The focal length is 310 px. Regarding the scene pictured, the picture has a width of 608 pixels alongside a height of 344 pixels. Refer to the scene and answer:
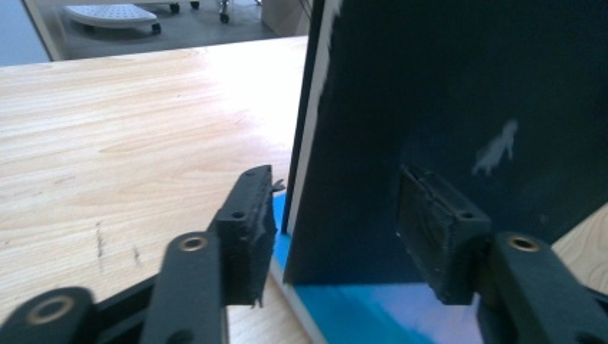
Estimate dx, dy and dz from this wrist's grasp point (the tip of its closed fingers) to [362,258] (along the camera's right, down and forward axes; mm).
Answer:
(20, 38, 49)

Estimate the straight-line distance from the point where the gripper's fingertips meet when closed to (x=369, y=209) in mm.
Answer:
23

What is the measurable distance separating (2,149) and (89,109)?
78 mm

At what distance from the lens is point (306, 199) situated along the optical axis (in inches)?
4.56

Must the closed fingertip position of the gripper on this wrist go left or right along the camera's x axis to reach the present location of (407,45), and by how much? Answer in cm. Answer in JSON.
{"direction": "right", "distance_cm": 2.0}

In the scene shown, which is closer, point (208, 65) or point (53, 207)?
point (53, 207)

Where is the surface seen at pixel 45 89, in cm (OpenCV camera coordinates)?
(-27.4, -8.7, 32.6)

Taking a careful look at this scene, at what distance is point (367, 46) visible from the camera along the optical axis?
0.264ft

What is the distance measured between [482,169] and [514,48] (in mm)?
44

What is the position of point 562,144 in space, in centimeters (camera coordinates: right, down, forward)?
(10.7, -1.2, 12.8)

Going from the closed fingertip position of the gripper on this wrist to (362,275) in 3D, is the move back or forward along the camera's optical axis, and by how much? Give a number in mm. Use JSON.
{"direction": "forward", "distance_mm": 59}

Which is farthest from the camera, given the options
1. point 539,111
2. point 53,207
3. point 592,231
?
point 592,231

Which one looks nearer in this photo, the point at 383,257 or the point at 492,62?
the point at 492,62

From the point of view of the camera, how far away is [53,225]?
21.8cm

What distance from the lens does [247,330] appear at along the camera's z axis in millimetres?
186

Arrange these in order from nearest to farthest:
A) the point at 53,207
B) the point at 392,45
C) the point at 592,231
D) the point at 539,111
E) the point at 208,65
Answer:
the point at 392,45 < the point at 539,111 < the point at 53,207 < the point at 592,231 < the point at 208,65

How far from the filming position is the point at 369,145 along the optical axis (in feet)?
0.330

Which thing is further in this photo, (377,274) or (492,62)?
(377,274)

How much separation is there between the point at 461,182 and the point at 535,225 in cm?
7.2

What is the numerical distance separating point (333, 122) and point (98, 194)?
0.228m

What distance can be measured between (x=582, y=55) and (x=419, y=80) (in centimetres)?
5.2

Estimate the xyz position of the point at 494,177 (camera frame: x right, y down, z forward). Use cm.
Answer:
(7.6, 0.2, 12.4)

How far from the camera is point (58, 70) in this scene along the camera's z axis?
1.154 ft

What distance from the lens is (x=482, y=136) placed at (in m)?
0.122

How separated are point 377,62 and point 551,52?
0.066 meters

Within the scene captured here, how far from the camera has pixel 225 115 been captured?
33.6 centimetres

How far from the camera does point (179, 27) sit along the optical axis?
185.2 cm
